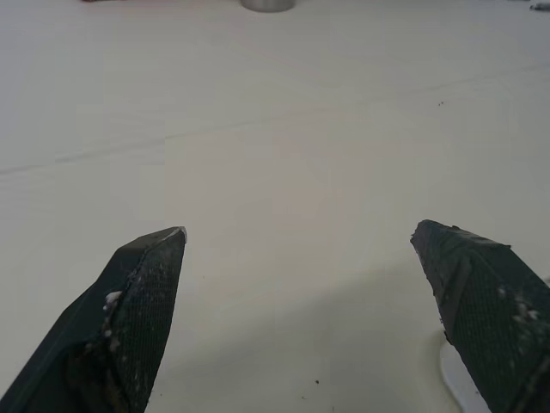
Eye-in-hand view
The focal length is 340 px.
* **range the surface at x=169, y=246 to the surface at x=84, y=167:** 6.7 inches
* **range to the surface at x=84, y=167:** 8.8 inches
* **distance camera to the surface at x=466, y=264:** 3.0 inches
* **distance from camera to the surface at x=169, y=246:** 3.5 inches
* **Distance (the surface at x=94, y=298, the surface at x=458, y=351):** 3.2 inches
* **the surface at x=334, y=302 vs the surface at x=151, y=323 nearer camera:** The surface at x=151, y=323
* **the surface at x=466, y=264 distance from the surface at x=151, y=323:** 2.8 inches
